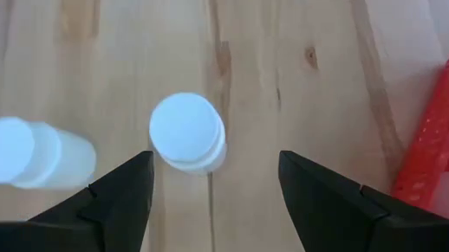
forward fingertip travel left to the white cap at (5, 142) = 4.1 centimeters
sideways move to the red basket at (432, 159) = 11.1 centimeters to the right
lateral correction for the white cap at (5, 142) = Left
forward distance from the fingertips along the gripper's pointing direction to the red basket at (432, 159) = 3.1 centimeters
